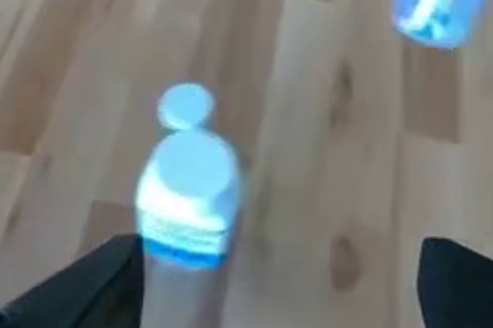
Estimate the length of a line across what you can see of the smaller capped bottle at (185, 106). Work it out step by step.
Physical size: about 3.0 cm
Opposite edges: (158, 106), (213, 106)
Size in pixels = 213 - 158 = 55 px
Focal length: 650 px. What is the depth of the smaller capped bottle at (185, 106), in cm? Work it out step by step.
Distance from the camera = focal length * physical size / size in pixels = 650 * 3.0 / 55 = 35.5 cm
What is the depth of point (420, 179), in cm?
41.0
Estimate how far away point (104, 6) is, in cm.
45.5
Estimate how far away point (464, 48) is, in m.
0.469
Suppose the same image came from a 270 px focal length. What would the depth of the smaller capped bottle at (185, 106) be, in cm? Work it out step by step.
Distance from the camera = focal length * physical size / size in pixels = 270 * 3.0 / 55 = 14.7 cm
